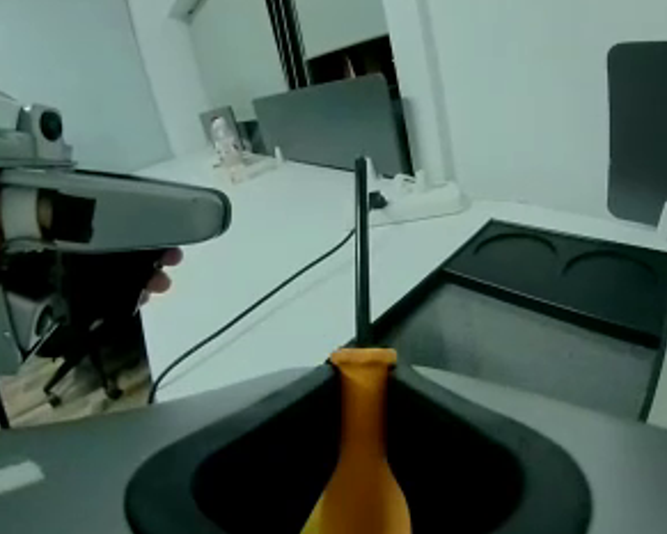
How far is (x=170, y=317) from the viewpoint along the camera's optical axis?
0.521m

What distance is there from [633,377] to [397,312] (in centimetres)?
18.6

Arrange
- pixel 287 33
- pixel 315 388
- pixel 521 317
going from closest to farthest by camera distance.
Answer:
pixel 315 388 → pixel 521 317 → pixel 287 33

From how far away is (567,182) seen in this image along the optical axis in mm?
512

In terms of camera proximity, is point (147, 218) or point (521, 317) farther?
point (521, 317)

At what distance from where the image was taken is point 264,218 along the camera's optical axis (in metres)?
0.784

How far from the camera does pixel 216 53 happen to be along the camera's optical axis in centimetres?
187.2

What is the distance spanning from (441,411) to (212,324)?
0.442 m

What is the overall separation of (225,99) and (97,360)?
169.4 centimetres

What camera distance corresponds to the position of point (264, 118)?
4.057ft

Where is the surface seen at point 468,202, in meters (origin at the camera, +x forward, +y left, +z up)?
(0.576, -0.240, 0.109)

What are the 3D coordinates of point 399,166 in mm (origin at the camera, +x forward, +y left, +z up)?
(733, -148, 223)

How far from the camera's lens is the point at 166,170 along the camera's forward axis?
192.9cm

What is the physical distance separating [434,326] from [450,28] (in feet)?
1.891

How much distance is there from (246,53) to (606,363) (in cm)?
190.1

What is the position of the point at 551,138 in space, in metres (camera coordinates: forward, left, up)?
(0.497, -0.375, 0.210)

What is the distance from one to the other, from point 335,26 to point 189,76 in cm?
171.1

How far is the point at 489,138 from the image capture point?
0.603 m

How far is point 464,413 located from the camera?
8.0 cm

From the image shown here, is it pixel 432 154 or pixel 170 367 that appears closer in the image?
pixel 170 367

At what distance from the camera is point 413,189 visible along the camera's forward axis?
2.050ft

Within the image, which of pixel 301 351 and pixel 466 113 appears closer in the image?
pixel 301 351

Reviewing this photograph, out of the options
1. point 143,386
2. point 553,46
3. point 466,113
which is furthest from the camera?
point 143,386
